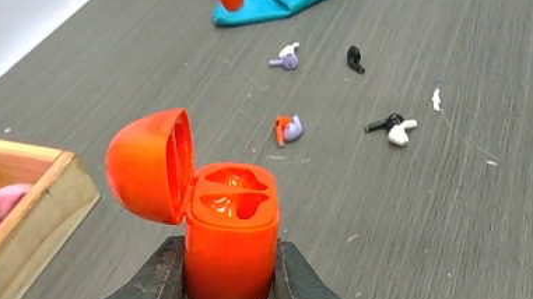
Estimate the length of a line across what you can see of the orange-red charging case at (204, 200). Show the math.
Physical span ~ 4.8 cm
Opposite edges: (146, 117), (268, 291)
Span in pixels = sqrt((268 - 146)**2 + (291 - 117)**2) = 213 px
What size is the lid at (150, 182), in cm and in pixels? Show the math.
Physical span ~ 2.4 cm
Opposite edges: (150, 115), (150, 220)
Span in pixels = 220 - 115 = 105 px
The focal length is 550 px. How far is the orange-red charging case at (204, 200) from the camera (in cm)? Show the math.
Depth = focal length * physical span / span in pixels = 550 * 4.8 / 213 = 12.4 cm
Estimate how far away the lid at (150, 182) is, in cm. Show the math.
Depth = focal length * physical span / span in pixels = 550 * 2.4 / 105 = 12.6 cm
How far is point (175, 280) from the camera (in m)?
0.114
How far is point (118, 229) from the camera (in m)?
0.457
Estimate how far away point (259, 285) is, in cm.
12.0
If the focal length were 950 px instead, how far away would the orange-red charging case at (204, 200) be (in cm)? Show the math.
Depth = focal length * physical span / span in pixels = 950 * 4.8 / 213 = 21.4 cm
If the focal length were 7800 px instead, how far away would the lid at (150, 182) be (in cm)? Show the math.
Depth = focal length * physical span / span in pixels = 7800 * 2.4 / 105 = 178.3 cm
